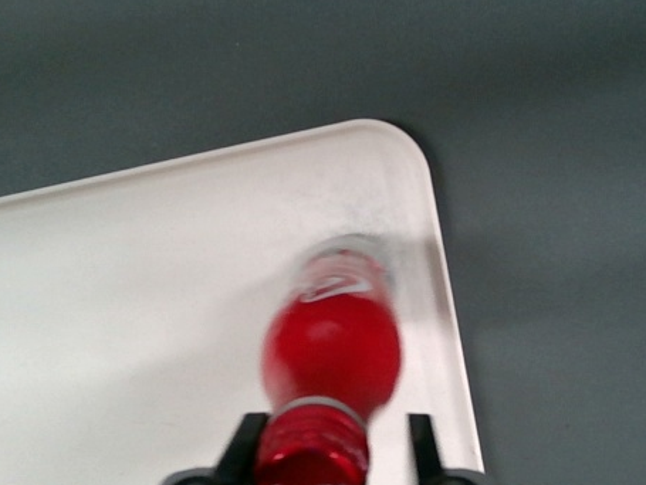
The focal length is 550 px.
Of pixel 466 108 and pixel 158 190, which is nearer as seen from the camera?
pixel 466 108

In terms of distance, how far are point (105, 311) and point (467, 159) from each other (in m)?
0.221

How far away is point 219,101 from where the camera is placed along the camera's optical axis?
29.6cm

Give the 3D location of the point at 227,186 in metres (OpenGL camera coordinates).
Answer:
(-0.051, 0.030, -0.303)

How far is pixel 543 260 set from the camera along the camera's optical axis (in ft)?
0.969

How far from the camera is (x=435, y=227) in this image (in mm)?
289

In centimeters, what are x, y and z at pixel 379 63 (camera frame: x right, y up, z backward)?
(3.0, 9.3, -28.5)

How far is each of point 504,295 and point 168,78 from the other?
0.712ft

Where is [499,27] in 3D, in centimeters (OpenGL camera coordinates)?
(9.1, 11.1, -27.7)

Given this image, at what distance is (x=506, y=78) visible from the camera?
0.281m

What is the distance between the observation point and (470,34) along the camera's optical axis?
27.9 centimetres

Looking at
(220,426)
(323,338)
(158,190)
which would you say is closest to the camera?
(323,338)

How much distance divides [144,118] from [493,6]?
0.629 feet

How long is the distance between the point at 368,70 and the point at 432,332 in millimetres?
148

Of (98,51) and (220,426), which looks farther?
(220,426)

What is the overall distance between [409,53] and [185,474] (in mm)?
234

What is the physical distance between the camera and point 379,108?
28.9 centimetres

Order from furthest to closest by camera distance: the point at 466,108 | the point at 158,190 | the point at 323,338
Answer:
the point at 158,190, the point at 466,108, the point at 323,338

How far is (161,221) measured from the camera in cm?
31.0

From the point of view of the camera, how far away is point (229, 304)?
315 mm

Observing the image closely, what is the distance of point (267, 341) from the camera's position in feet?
0.660

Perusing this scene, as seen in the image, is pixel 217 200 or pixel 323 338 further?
pixel 217 200

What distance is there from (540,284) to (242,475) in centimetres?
22.5
